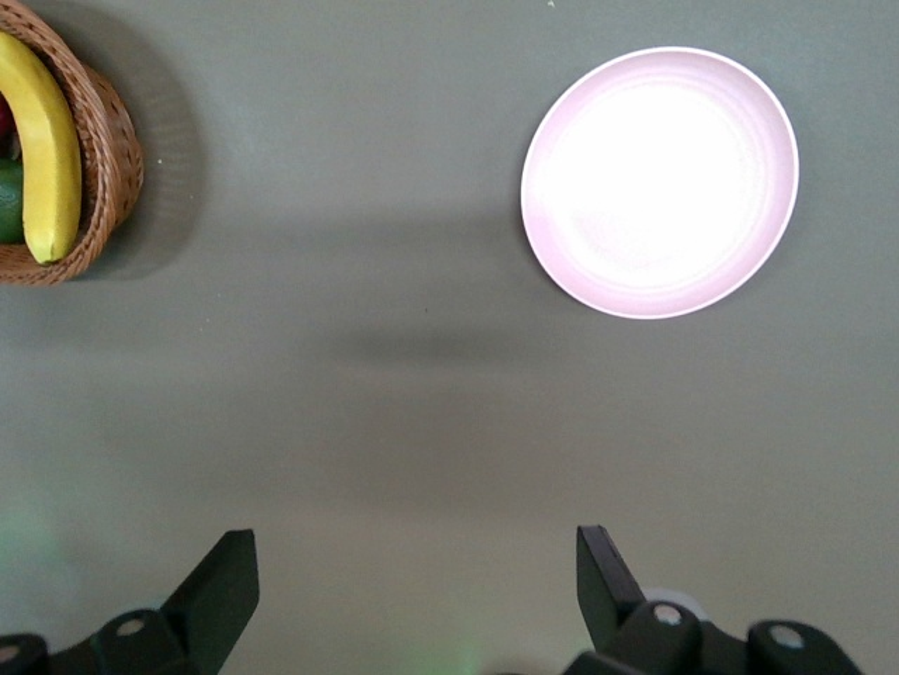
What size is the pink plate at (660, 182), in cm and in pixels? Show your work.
Actual size ≈ 19.7 cm
Opposite edges: (568, 90), (751, 274)
Size in pixels = √((751 − 568)² + (274 − 90)²) = 260 px
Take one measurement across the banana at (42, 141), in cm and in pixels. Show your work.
Actual size ≈ 17.1 cm
Opposite edges: (27, 47), (62, 256)
Size in pixels = √((62 − 27)² + (256 − 47)²) = 212 px
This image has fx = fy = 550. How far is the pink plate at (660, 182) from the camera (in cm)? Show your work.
Distance from the camera = focal length × actual size / size in pixels = 550 × 19.7 / 260 = 41.7 cm
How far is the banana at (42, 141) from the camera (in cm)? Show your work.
Distance from the camera = focal length × actual size / size in pixels = 550 × 17.1 / 212 = 44.4 cm
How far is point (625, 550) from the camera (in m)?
0.530
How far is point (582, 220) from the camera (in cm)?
43.6
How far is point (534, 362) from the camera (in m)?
0.491
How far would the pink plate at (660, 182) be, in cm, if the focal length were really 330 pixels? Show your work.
Distance from the camera = focal length × actual size / size in pixels = 330 × 19.7 / 260 = 25.0 cm
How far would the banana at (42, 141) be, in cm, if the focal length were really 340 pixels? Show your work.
Distance from the camera = focal length × actual size / size in pixels = 340 × 17.1 / 212 = 27.4 cm
